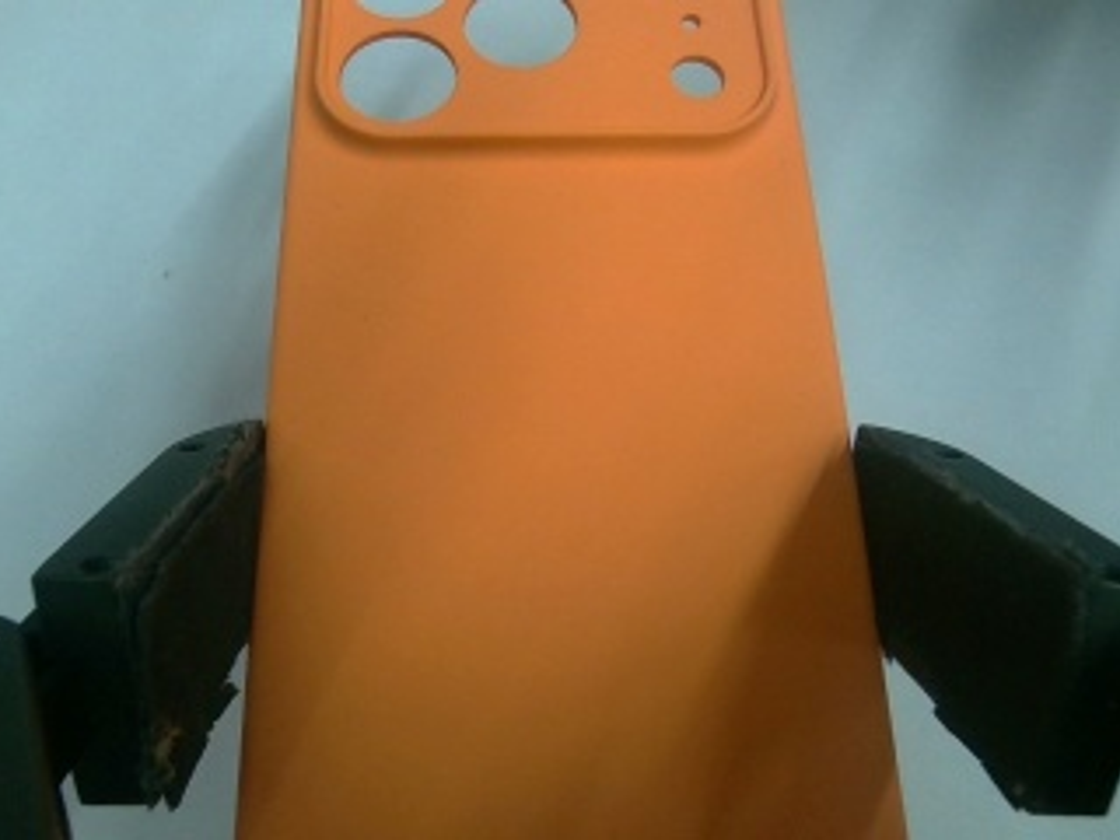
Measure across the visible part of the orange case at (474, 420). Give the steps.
Physical size ≈ 6.5 cm
Endpoints: (271, 420), (845, 420)
Size in pixels = 845 - 271 = 574 px
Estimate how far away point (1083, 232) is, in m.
0.171
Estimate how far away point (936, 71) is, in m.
0.182
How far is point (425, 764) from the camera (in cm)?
7.5
